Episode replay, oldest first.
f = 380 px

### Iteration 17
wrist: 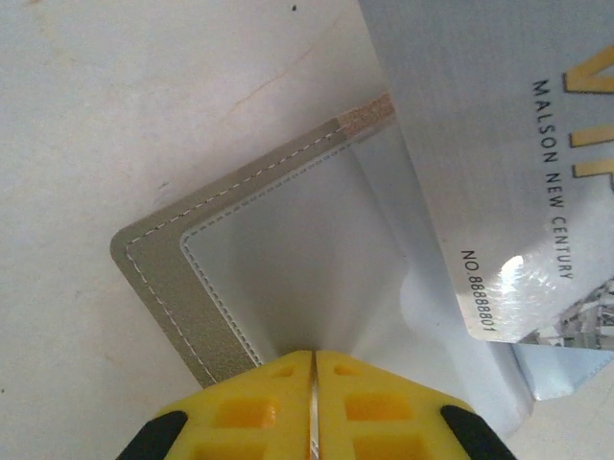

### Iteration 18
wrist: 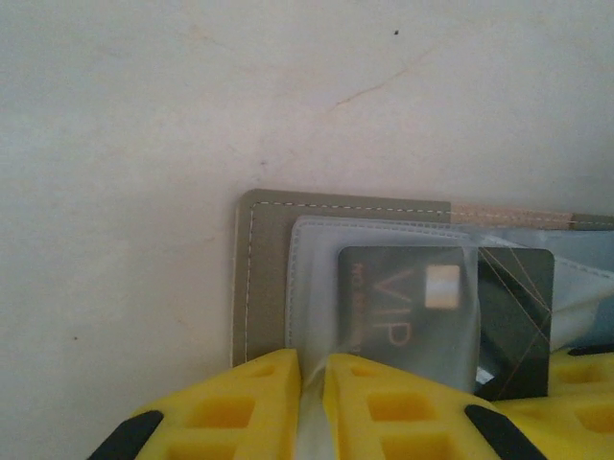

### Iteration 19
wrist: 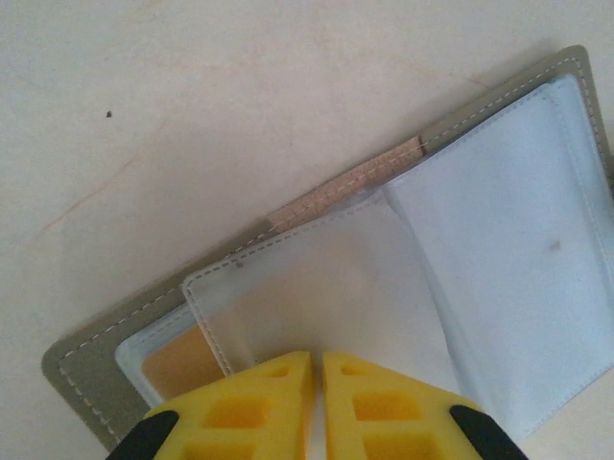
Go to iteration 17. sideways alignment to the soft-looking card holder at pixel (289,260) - Left by 0.6cm

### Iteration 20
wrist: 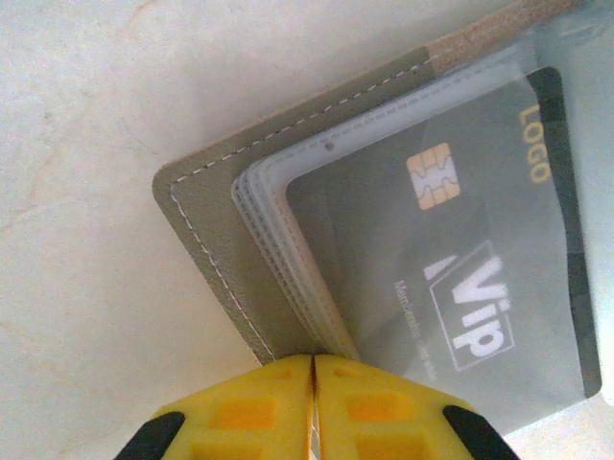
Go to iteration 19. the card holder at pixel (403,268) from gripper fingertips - 3.5cm
